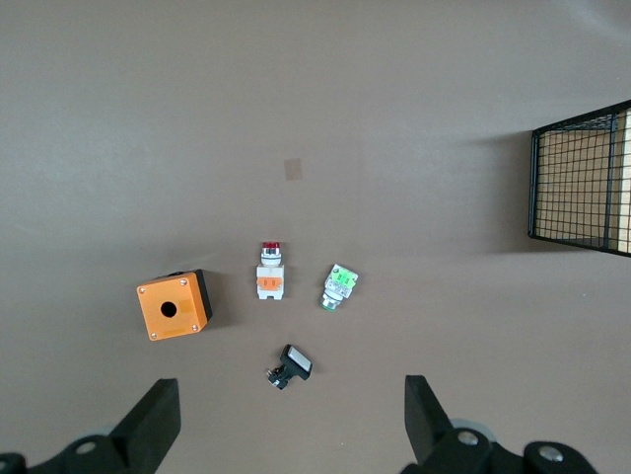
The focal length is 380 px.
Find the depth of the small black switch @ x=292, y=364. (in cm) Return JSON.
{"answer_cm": 55.5}
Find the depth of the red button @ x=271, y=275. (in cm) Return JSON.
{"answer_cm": 54.3}
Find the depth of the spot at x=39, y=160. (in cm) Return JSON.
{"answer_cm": 54.7}
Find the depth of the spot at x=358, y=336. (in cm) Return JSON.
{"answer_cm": 58.4}
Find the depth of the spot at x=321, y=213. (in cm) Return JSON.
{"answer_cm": 56.1}
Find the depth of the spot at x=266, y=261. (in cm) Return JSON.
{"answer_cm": 54.4}
